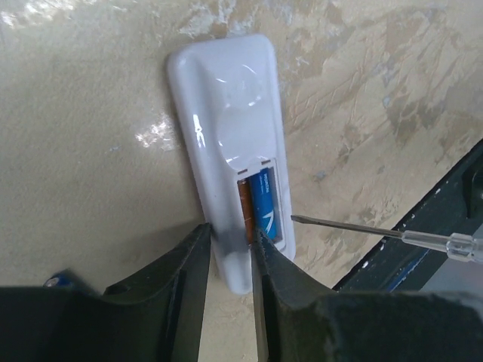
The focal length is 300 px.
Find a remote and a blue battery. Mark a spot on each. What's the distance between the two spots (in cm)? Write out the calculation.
Remote: pixel (226, 143), depth ≈ 12.8 cm
Blue battery: pixel (264, 207), depth ≈ 14.8 cm
Gap across the image ≈ 3.4 cm
Depth gap = 14.8 − 12.8 = 2.0 cm
Distance = √(gap across the image² + depth gap²) = √(3.4² + 2.0²) = 3.9 cm
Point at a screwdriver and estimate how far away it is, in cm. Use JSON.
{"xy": [445, 245], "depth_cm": 10.8}
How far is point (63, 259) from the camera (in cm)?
12.4
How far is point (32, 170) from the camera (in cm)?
10.9
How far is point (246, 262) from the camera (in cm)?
16.0
